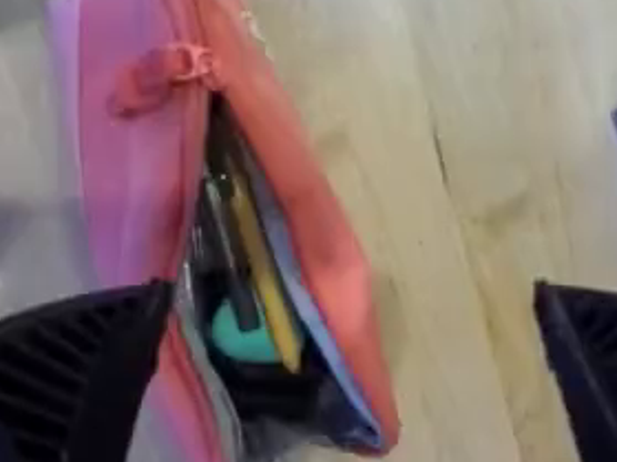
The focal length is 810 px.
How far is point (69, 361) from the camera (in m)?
0.15
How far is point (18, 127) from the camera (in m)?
0.34
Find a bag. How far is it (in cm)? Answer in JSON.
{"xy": [215, 217], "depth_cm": 33.4}
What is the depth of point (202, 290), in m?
0.35
